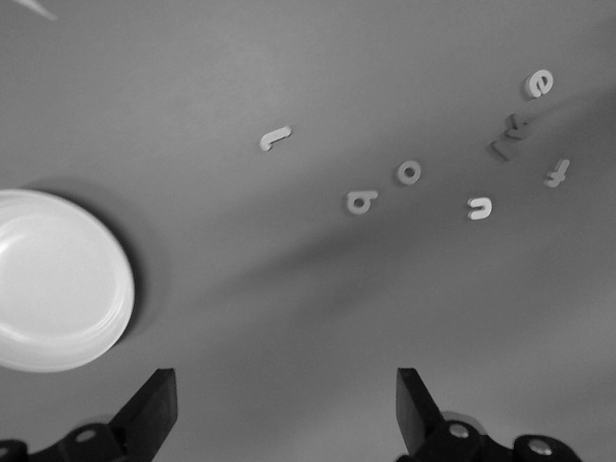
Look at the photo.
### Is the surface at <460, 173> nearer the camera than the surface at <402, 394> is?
No.

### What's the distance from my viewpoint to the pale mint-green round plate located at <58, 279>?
Roughly 402 mm.

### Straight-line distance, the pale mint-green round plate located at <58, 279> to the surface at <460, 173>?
Roughly 455 mm.

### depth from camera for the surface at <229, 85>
Roughly 370 mm.

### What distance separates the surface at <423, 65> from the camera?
Roughly 379 mm.

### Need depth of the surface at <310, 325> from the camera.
Roughly 444 mm.

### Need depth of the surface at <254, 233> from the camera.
Roughly 411 mm.

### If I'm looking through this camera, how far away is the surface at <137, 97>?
Roughly 367 mm.

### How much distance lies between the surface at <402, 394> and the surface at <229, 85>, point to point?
Roughly 332 mm.

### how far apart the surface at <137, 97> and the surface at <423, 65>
Roughly 289 mm.

